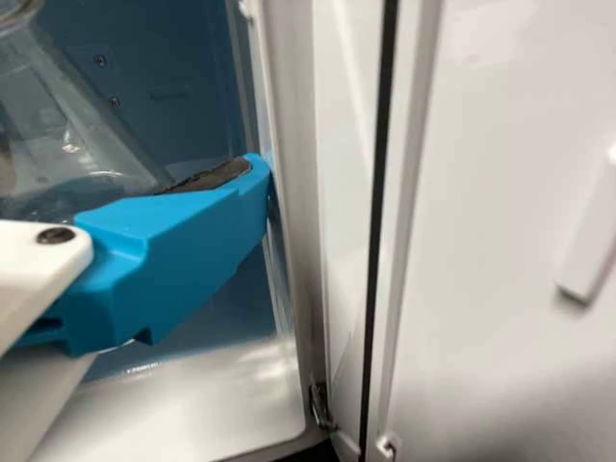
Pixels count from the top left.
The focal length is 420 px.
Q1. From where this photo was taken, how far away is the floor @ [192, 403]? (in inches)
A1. It's roughly 10.5 inches from the lens.

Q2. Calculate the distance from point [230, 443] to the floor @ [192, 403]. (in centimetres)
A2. Somewhere around 3.7 centimetres.

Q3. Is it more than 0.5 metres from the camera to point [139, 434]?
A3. No

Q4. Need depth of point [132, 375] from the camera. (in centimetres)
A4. The camera is 28.1 centimetres from point [132, 375].

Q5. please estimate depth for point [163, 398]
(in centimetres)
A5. It's roughly 27.0 centimetres from the lens.

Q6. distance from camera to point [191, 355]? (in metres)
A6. Point [191, 355] sits about 0.292 metres away.

